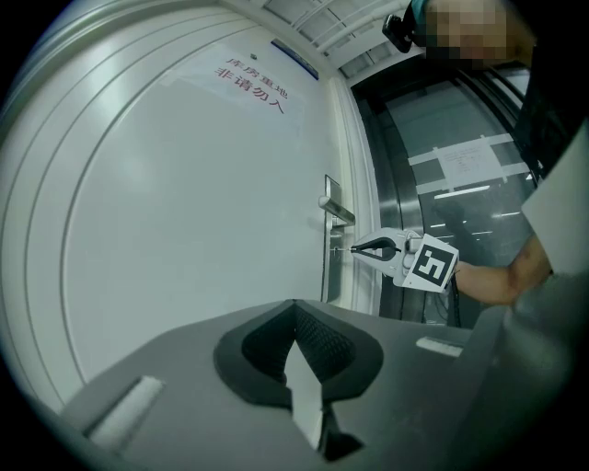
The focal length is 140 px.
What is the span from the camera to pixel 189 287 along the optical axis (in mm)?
140

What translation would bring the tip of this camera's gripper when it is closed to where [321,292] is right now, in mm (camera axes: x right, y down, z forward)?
(53, 80, 186)

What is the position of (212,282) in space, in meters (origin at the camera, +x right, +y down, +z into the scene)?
(-0.107, 0.065, 0.160)

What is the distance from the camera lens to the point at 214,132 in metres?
0.17

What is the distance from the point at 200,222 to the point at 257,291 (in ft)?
0.42

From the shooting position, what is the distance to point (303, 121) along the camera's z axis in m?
0.32

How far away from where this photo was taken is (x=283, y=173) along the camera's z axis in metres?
0.26

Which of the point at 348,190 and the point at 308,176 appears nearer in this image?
the point at 308,176

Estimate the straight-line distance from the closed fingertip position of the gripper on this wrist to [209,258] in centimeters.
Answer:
13.0

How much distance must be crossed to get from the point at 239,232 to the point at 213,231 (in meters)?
0.04

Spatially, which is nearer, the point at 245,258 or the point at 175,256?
the point at 175,256

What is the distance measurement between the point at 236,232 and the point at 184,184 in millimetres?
95

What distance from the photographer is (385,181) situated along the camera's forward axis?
60.7 centimetres

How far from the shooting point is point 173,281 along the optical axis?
129 millimetres

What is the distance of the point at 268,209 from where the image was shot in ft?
0.75

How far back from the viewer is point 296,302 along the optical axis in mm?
100

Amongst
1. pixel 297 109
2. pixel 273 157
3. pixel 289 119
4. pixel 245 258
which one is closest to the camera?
pixel 245 258

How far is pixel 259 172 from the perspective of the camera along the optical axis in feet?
0.73

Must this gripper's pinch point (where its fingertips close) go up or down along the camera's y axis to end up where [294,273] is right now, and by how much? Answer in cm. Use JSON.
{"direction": "down", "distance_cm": 2.2}

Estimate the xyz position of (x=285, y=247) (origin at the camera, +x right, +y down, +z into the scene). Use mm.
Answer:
(-15, 26, 244)

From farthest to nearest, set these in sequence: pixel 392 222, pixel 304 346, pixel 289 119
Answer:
pixel 392 222 > pixel 289 119 > pixel 304 346

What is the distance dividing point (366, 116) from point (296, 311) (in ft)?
3.81

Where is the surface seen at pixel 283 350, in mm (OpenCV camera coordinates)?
(-8, 89, 86)

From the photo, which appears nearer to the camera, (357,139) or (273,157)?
(273,157)

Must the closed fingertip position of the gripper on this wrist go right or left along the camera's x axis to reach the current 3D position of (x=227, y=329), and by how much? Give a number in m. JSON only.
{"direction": "left", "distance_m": 0.044}

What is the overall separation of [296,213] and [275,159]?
0.11m

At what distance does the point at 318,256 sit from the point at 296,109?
15.61 inches
